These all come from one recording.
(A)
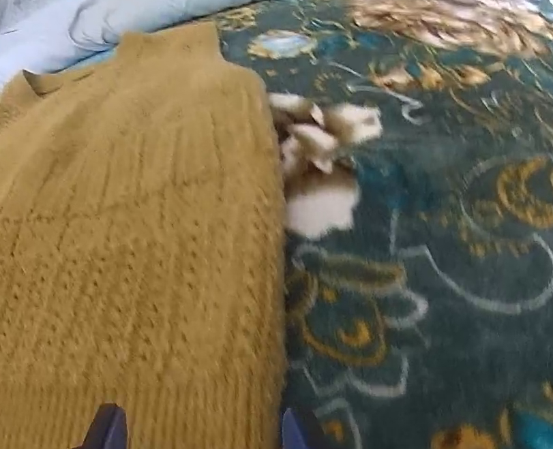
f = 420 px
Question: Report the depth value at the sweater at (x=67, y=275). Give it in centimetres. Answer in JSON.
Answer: {"result_cm": 20.8}

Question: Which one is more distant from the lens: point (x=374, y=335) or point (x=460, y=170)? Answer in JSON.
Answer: {"result": "point (x=460, y=170)"}

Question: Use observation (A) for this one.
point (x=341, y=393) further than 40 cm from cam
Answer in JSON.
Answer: {"result": false}

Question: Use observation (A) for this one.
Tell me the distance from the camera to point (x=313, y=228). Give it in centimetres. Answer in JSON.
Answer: {"result_cm": 22.1}

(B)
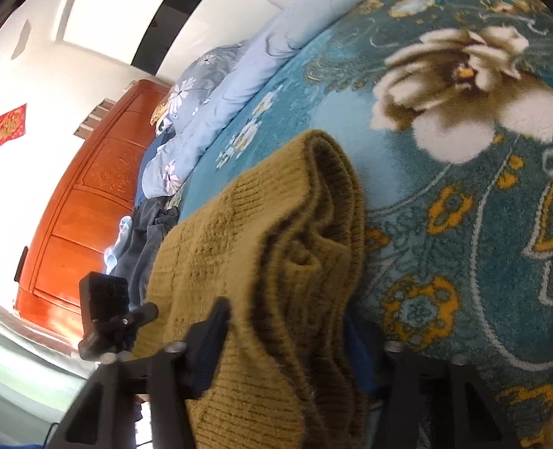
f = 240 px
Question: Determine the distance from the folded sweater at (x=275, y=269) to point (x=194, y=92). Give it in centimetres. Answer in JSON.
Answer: {"result_cm": 116.4}

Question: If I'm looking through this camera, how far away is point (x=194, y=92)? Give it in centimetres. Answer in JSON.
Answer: {"result_cm": 96.8}

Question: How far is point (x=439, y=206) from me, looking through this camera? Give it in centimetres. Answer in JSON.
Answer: {"result_cm": 9.5}

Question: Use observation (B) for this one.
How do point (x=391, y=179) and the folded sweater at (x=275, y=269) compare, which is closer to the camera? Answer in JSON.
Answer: {"result": "folded sweater at (x=275, y=269)"}

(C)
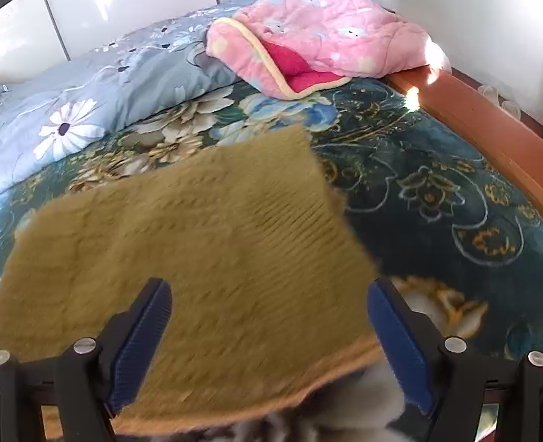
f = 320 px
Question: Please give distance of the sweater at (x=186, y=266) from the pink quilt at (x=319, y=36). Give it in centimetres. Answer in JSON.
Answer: {"result_cm": 51.6}

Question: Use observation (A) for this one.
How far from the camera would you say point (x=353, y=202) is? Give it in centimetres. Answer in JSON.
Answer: {"result_cm": 23.1}

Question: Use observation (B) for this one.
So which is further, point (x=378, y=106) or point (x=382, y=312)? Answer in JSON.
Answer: {"result": "point (x=378, y=106)"}

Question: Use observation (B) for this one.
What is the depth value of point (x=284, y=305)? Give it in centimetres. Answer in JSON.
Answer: {"result_cm": 9.4}

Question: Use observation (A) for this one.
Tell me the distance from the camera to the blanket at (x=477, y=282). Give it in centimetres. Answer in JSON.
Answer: {"result_cm": 18.4}

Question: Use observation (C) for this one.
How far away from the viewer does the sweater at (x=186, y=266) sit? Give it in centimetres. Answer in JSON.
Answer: {"result_cm": 18.0}

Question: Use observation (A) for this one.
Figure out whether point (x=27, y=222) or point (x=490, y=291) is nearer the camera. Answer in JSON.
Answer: {"result": "point (x=490, y=291)"}

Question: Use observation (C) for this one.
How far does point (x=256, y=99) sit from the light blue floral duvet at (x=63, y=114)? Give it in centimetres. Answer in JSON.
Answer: {"result_cm": 46.8}

